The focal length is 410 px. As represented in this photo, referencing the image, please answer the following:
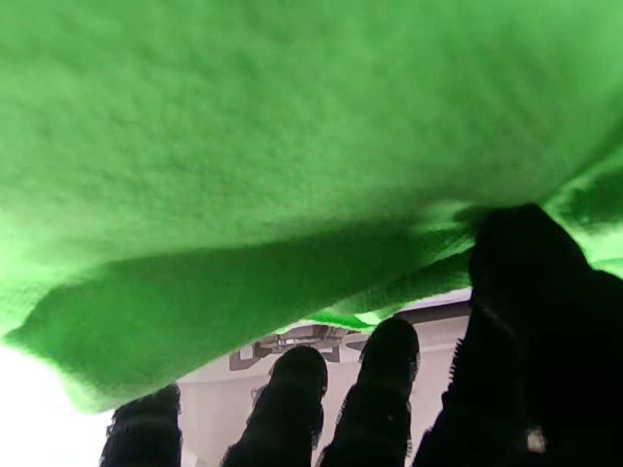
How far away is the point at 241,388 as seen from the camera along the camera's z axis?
0.528 metres

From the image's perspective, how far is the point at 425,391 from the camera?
18.86 inches

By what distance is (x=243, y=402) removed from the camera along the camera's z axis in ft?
1.705

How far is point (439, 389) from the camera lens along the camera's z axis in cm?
47.5

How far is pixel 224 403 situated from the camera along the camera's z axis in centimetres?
51.8

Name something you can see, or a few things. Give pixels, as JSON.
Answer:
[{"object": "bunched towel", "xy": [239, 156]}]
